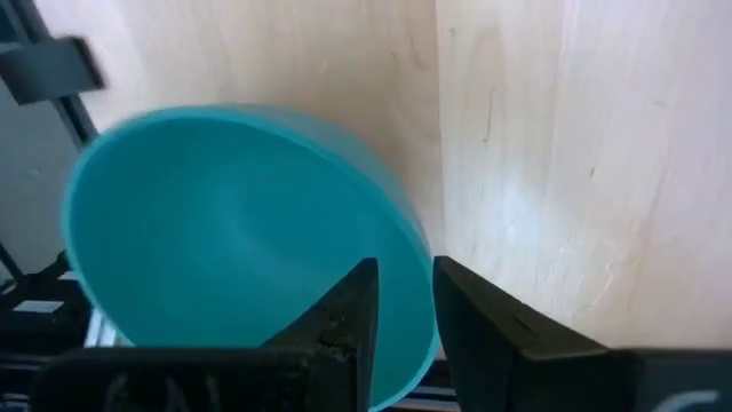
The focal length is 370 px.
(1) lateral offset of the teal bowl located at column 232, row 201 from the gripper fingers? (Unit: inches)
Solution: 3.2in left.
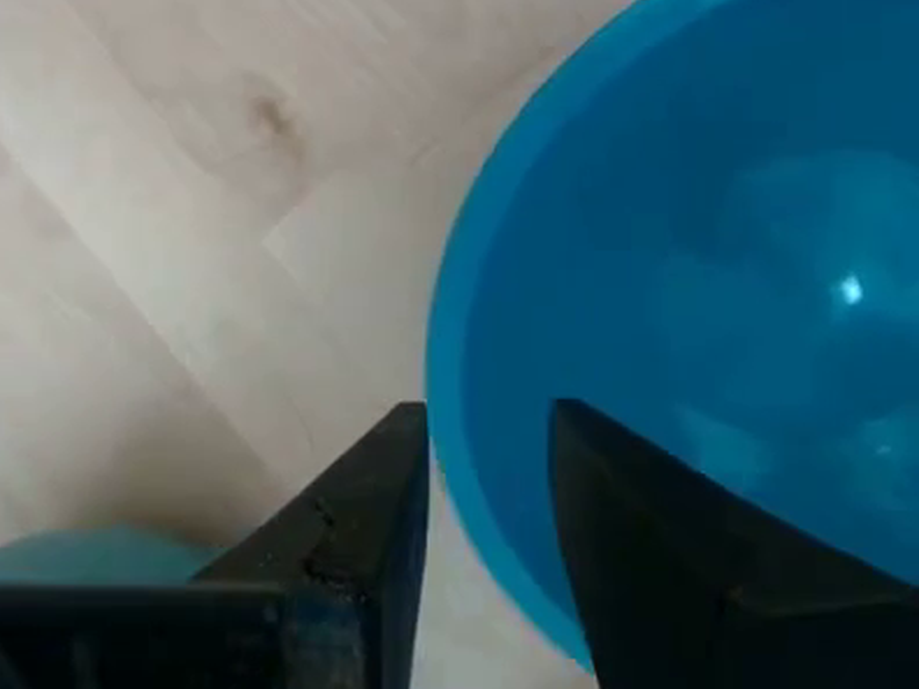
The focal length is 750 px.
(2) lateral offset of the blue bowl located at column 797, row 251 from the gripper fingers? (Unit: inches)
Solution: 3.0in right.
